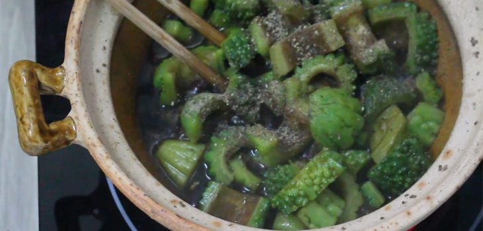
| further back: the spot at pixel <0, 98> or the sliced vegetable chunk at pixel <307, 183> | spot at pixel <0, 98> |
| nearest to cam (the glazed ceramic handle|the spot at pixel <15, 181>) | glazed ceramic handle |
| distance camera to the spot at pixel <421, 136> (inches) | 19 |
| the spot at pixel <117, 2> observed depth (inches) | 19 |
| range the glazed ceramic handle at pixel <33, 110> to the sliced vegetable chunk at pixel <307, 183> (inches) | 6 |
